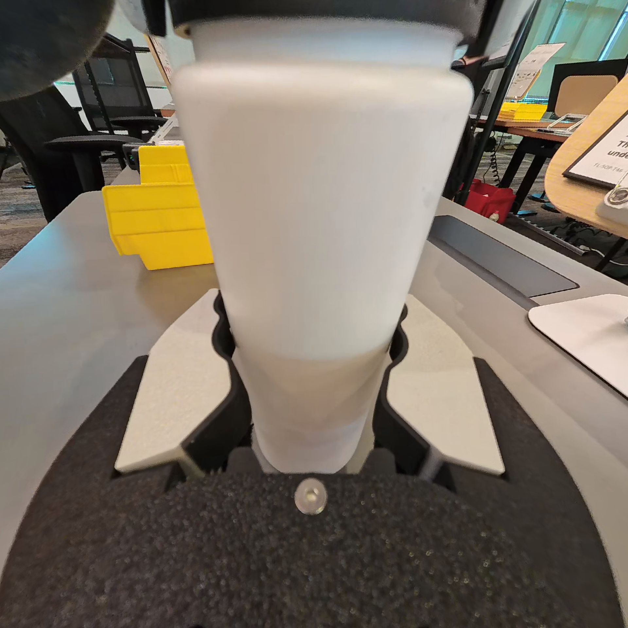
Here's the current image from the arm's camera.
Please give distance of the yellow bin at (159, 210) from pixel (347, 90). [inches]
11.8 inches
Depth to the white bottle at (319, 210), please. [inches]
2.1 inches
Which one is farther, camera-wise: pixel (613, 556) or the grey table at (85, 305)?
the grey table at (85, 305)
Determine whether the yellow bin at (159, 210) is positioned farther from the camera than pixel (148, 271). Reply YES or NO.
NO
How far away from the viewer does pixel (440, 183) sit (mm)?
60 millimetres
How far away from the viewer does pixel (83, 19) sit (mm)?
116 millimetres
